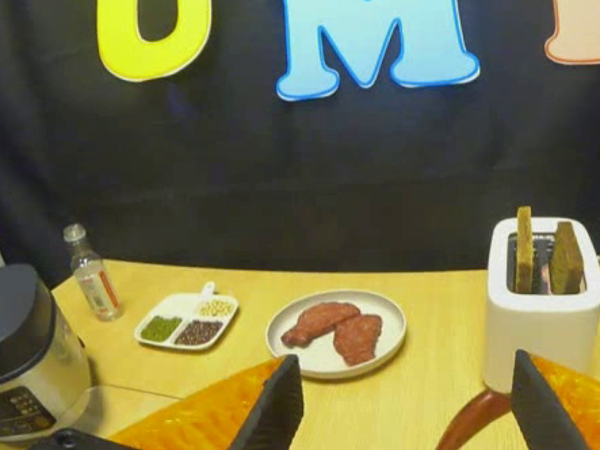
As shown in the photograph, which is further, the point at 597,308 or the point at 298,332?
the point at 298,332

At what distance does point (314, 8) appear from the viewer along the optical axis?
2.209ft

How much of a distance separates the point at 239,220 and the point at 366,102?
366 millimetres

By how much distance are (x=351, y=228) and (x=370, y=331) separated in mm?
272

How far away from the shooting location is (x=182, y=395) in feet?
1.809

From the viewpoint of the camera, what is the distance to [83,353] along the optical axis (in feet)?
1.947

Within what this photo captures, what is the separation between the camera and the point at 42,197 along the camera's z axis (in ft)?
3.607

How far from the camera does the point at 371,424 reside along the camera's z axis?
0.443 meters

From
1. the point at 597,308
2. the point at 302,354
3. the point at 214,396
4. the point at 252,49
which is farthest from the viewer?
the point at 252,49

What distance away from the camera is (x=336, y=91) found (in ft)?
2.372

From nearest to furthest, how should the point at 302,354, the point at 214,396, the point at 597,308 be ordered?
the point at 214,396, the point at 597,308, the point at 302,354

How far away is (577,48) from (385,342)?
2.083ft

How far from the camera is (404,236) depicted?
0.787 metres

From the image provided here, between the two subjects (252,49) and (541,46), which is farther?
(252,49)

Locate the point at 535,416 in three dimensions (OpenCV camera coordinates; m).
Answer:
(0.064, 0.066, 0.101)

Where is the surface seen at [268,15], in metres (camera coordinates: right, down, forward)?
(-0.076, -0.426, 0.708)

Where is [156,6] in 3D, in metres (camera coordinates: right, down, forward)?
(-0.325, -0.486, 0.753)

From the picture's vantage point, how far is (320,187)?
2.621 ft

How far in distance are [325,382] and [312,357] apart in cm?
6.0

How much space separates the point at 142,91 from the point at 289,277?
0.524 metres

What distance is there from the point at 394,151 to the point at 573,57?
1.232 feet

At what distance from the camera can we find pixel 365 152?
750mm
